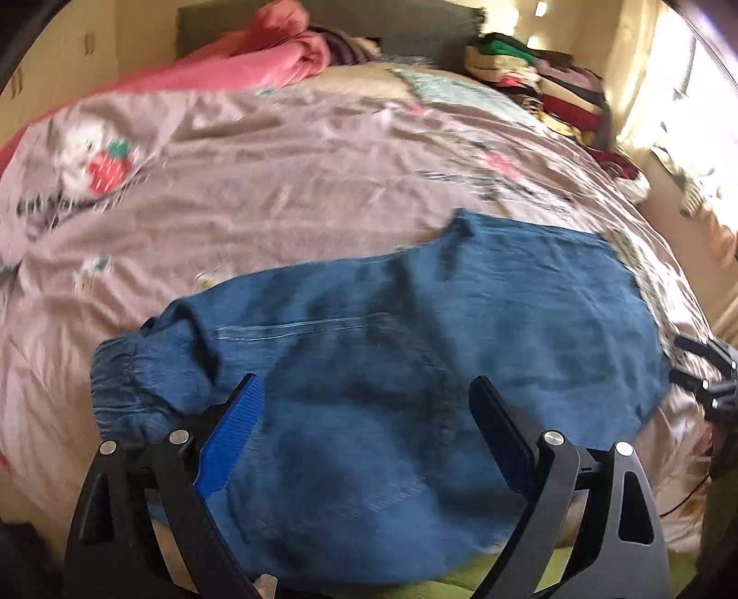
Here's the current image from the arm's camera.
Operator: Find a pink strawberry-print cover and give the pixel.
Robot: (x=276, y=184)
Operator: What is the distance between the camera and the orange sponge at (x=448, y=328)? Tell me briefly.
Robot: I can't see the orange sponge here.
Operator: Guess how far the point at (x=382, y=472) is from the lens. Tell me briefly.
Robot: Approximately 4.6 inches.
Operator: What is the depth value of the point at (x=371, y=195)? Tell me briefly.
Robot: 9.9 inches.
